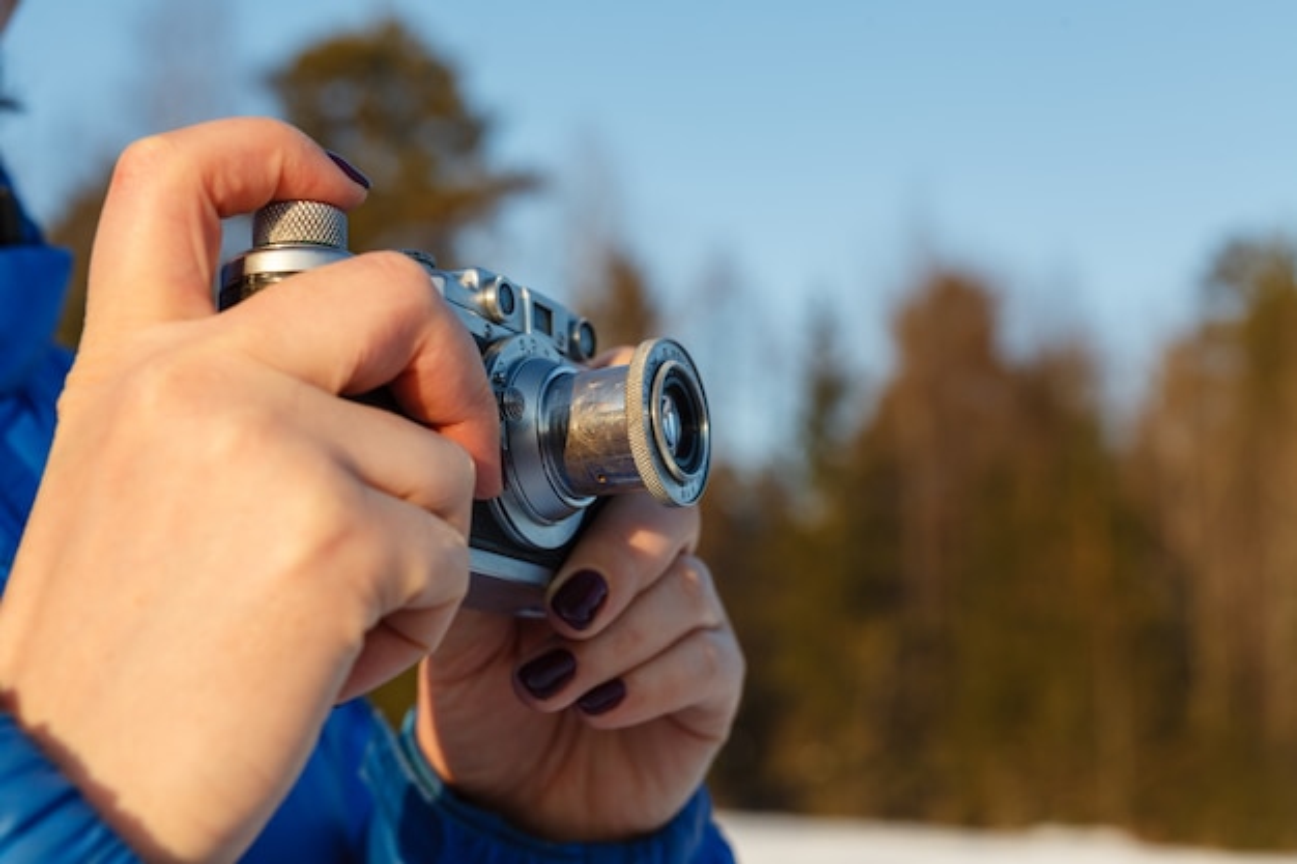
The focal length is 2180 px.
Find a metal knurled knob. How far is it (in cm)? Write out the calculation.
Location: (299, 224)
Edges: (253, 222), (344, 224)
Size in pixels = √((344 - 253)² + (224 - 222)²) = 91 px
Physical size ≈ 1.9 cm
Depth = focal length × physical size / size in pixels = 2180 × 1.9 / 91 = 45.5 cm
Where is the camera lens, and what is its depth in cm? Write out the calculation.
Location: (628, 427)
Edges: (512, 450), (705, 413)
Size in pixels = √((705 - 512)² + (450 - 413)²) = 197 px
Physical size ≈ 4.6 cm
Depth = focal length × physical size / size in pixels = 2180 × 4.6 / 197 = 50.9 cm
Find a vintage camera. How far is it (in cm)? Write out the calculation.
Location: (535, 405)
Edges: (262, 210), (684, 504)
Size in pixels = √((684 - 262)² + (504 - 210)²) = 514 px
Physical size ≈ 12.0 cm
Depth = focal length × physical size / size in pixels = 2180 × 12.0 / 514 = 50.9 cm
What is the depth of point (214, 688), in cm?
37.9
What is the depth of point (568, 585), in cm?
53.6
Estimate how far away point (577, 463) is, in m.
0.51
